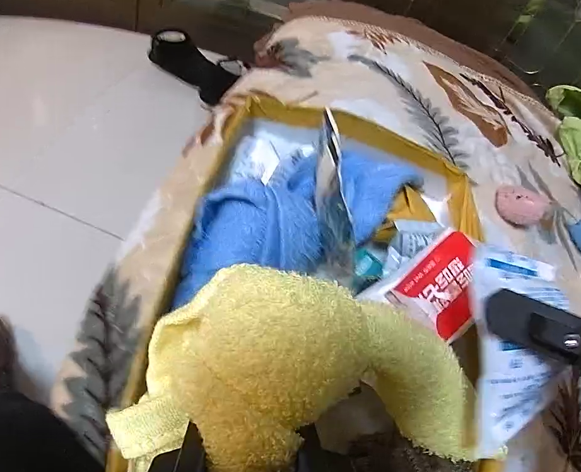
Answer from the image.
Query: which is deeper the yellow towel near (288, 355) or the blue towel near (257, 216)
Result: The blue towel.
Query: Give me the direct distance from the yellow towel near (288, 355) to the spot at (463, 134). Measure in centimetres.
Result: Around 42 cm.
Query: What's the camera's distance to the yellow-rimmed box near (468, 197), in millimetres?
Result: Around 283 mm.
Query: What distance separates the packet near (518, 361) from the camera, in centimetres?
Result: Around 13 cm.
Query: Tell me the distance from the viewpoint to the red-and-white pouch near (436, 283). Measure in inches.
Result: Around 7 in.
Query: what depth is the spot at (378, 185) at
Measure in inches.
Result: Around 10 in.
